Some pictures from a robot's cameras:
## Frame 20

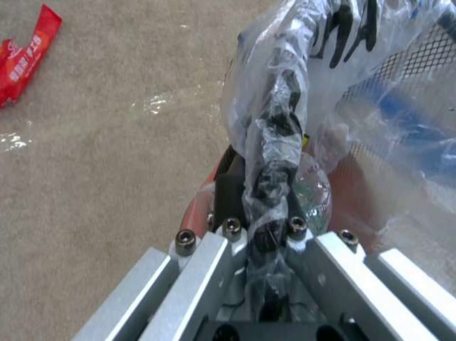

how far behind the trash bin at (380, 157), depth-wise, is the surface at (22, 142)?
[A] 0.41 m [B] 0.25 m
[B] 0.25 m
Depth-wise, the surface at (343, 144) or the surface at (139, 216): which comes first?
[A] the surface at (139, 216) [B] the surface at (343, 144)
[B] the surface at (343, 144)
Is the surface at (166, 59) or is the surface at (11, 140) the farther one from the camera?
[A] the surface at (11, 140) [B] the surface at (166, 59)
[B] the surface at (166, 59)
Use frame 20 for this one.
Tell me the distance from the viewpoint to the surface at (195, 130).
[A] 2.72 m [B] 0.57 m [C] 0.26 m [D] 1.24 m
[B] 0.57 m
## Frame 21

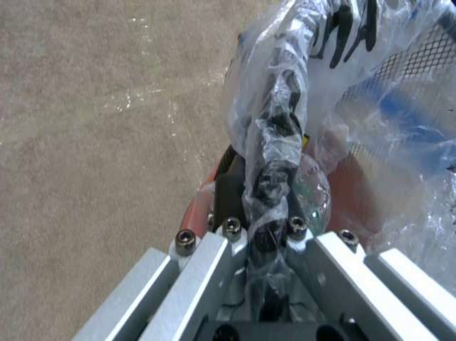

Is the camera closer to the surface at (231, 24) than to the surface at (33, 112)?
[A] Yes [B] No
[B] No
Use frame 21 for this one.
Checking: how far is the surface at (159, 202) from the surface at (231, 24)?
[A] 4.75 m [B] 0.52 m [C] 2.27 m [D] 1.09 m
[B] 0.52 m
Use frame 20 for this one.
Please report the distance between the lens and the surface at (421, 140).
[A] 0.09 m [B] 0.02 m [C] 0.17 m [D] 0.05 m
[C] 0.17 m
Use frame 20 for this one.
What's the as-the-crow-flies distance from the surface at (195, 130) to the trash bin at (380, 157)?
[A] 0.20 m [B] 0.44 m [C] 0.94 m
[B] 0.44 m
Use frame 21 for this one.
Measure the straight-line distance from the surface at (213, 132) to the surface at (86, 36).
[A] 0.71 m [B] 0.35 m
[B] 0.35 m
